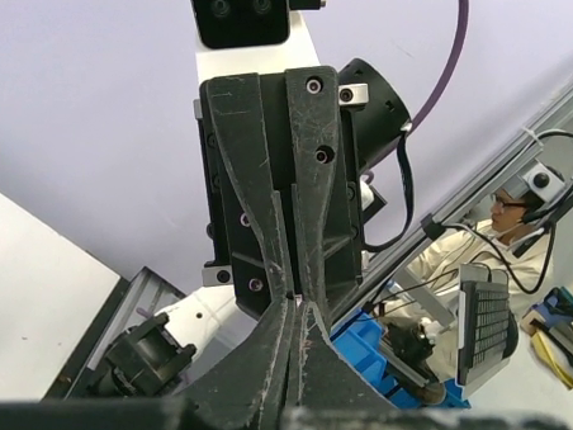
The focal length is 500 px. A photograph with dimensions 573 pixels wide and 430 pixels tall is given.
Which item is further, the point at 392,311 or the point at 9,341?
the point at 392,311

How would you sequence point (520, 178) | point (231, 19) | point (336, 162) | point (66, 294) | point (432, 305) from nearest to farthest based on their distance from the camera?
point (336, 162)
point (231, 19)
point (66, 294)
point (520, 178)
point (432, 305)

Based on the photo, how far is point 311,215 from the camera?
0.606 feet

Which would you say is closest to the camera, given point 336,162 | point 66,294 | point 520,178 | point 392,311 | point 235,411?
point 235,411

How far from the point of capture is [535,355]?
2.550m

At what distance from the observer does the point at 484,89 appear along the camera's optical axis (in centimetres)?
73.7

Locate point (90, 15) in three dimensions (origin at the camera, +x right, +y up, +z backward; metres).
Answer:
(-0.271, 0.275, -0.723)

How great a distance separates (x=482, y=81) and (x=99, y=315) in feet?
2.138

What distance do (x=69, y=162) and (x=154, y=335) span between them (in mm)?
397

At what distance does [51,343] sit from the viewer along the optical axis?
0.622m

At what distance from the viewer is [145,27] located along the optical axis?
0.726 metres

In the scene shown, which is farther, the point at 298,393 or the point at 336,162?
the point at 336,162

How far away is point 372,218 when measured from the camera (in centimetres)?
80.4

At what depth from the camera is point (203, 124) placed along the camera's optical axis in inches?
8.79

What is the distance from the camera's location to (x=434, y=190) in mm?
798

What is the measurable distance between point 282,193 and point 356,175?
0.052 meters

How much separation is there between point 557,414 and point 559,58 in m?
2.123

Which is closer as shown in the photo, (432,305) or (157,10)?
(157,10)

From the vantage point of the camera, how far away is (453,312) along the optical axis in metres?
0.880

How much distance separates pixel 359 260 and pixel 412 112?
57.7 centimetres

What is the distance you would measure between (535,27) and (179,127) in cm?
53.7

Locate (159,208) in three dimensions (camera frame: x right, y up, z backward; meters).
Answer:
(-0.207, 0.009, -0.827)

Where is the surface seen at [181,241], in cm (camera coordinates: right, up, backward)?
(-17.5, -4.6, -84.9)
